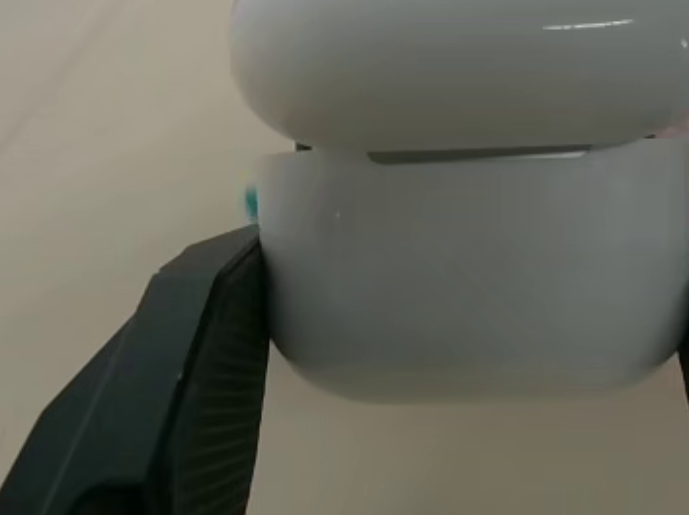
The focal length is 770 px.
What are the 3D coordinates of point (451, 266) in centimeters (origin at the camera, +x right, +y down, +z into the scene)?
(1.2, 0.1, 8.3)

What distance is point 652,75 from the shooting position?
0.239 feet

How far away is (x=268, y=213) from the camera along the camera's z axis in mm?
90

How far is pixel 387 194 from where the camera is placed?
8.3cm

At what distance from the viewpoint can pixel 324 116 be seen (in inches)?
3.10

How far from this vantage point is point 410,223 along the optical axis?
0.083 metres

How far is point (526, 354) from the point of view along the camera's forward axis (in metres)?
0.084

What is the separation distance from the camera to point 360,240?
85mm

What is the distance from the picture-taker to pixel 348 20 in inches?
2.97

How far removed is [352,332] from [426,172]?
20 millimetres

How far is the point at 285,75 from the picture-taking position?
7.8 centimetres

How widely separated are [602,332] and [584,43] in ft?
0.102

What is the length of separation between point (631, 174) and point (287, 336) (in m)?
0.043

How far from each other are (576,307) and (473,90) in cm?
2.6

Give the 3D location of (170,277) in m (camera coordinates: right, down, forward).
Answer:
(-0.018, 0.002, 0.081)

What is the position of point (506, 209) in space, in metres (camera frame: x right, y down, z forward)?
(0.017, -0.005, 0.081)

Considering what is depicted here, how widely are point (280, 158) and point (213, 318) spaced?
22 mm
